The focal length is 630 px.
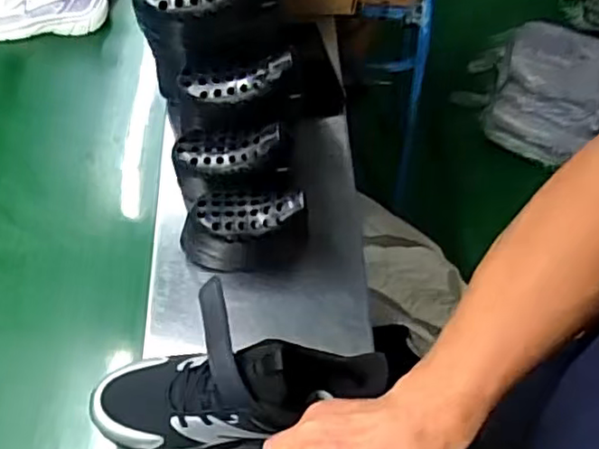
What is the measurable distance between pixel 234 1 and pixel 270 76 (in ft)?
0.28

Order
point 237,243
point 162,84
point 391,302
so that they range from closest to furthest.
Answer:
point 237,243 < point 162,84 < point 391,302

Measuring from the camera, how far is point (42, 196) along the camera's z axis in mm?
771

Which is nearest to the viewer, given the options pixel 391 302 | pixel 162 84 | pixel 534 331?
pixel 534 331

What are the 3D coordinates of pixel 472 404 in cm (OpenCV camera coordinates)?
(10.7, 11.3, 40.9)

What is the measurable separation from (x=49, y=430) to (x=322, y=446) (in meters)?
0.33

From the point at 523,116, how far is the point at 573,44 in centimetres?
19.6

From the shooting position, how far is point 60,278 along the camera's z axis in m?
0.70

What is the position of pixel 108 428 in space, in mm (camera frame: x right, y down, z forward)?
(-169, 180, 544)

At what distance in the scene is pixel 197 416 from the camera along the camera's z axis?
0.53 m

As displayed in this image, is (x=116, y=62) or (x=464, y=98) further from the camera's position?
(x=464, y=98)

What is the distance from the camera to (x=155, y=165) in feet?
2.68

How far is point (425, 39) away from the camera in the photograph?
122.6 cm

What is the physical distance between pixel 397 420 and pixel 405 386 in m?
0.03

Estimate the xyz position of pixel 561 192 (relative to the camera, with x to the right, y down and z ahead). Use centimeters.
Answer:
(15.4, -1.9, 39.5)

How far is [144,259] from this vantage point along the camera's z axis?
2.422 ft

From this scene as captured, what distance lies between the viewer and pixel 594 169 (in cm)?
38.7

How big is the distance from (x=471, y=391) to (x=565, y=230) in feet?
0.37

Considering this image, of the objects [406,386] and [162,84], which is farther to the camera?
[162,84]

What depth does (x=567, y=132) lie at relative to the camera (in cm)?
160.1

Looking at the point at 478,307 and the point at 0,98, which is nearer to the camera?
the point at 478,307

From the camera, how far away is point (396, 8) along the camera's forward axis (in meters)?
1.20

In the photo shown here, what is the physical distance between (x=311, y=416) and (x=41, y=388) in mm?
335
